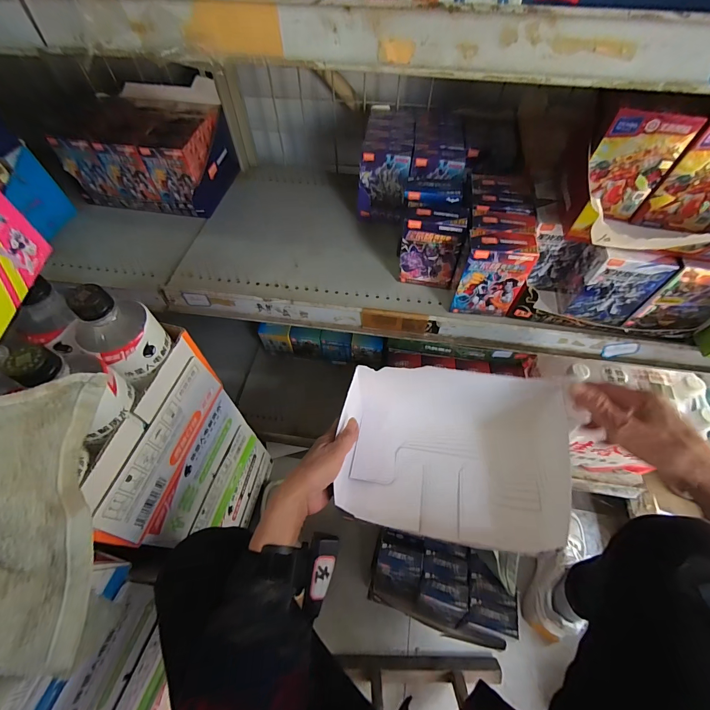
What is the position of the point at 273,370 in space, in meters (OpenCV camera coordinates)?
(-0.201, 0.037, 0.840)

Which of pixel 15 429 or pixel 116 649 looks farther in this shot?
pixel 116 649

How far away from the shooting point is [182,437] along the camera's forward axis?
41.4cm

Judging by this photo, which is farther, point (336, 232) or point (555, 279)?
point (336, 232)

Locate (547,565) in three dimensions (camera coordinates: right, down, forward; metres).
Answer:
(0.394, 0.432, 0.694)

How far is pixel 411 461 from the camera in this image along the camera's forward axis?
0.439 m

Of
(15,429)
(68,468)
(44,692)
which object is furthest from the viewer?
(44,692)

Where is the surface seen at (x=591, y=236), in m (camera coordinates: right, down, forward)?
(0.254, -0.127, 0.363)

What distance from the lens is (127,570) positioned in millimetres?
363

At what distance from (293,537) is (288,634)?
3.02 inches

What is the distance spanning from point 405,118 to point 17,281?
55.0cm

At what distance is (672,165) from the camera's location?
13.07 inches

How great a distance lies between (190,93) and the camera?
557 millimetres

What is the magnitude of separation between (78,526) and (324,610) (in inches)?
23.91

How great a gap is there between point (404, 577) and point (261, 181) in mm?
742

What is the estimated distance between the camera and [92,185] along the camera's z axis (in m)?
0.564

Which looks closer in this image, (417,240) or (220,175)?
(417,240)

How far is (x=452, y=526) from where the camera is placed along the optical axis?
0.389m

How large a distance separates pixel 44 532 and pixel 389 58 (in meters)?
0.435

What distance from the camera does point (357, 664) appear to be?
634 mm

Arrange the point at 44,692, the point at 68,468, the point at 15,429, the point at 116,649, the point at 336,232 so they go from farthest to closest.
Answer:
the point at 336,232
the point at 116,649
the point at 44,692
the point at 68,468
the point at 15,429

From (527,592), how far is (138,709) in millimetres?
706

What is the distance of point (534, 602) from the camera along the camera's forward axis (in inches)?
26.97
